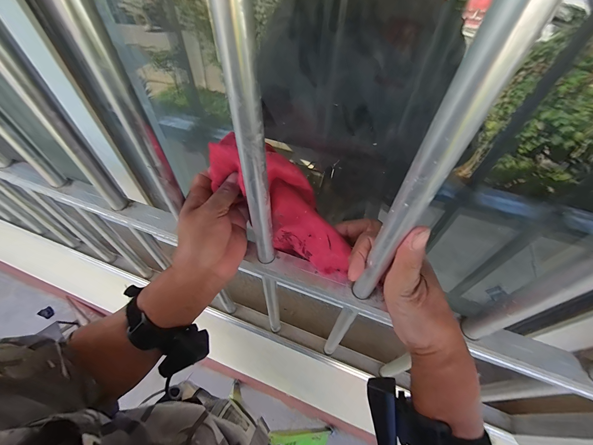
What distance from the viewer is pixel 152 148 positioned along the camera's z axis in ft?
0.82

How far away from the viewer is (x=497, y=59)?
0.11 m

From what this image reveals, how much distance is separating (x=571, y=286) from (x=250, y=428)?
1.686 feet

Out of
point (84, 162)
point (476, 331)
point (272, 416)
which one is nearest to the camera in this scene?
point (476, 331)

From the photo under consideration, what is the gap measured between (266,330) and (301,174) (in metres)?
0.43

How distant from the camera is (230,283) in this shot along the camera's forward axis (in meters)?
0.69

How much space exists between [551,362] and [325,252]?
0.26 meters

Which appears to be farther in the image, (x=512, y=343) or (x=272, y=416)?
(x=272, y=416)

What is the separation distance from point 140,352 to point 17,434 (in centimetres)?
12.1

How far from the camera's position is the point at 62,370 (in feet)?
0.91

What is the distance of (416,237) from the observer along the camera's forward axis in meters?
0.20

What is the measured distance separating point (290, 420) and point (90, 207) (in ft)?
8.82

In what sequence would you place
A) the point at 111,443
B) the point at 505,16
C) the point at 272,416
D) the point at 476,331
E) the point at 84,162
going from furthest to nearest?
1. the point at 272,416
2. the point at 84,162
3. the point at 476,331
4. the point at 111,443
5. the point at 505,16

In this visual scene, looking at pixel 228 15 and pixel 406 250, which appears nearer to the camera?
pixel 228 15

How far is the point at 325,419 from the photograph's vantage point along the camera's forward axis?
7.684 ft

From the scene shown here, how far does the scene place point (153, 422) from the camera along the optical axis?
1.193 feet

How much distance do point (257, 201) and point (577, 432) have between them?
587 mm

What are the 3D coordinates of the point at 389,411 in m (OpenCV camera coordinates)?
(0.094, 0.191, 0.261)

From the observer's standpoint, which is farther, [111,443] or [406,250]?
[111,443]

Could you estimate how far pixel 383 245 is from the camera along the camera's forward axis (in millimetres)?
229

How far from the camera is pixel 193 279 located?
267mm

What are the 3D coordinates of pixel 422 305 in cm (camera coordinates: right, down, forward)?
(11.0, 7.3, 22.6)

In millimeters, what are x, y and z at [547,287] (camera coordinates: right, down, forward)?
(192, 50, 197)
